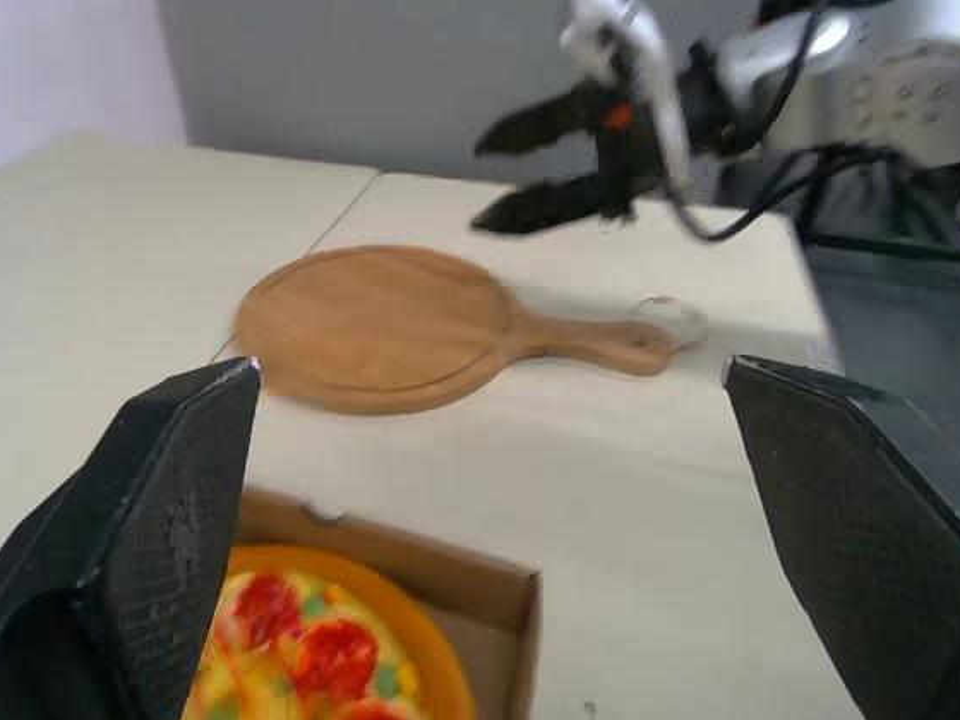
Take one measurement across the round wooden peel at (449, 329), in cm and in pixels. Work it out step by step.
Real span ≈ 28.1 cm
Opposite edges: (235, 329), (660, 329)
Apparent span = 660 - 235 = 425 px
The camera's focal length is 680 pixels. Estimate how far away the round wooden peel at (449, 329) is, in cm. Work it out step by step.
Distance = focal length · real span / apparent span = 680 · 28.1 / 425 = 45.0 cm
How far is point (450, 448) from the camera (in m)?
0.368
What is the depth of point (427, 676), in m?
0.249
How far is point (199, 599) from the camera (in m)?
0.077
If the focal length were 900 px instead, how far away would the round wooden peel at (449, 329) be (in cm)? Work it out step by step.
Distance = focal length · real span / apparent span = 900 · 28.1 / 425 = 59.5 cm
